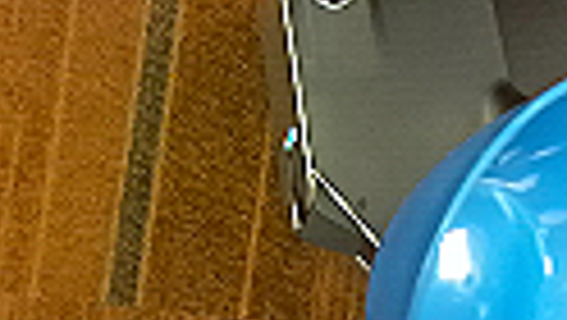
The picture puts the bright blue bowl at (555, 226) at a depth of 17.7 cm.
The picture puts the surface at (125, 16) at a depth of 72.1 cm.
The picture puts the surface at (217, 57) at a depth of 72.3 cm.
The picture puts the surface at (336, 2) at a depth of 44.1 cm.
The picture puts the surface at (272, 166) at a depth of 73.6 cm.
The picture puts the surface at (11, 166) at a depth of 71.9 cm.
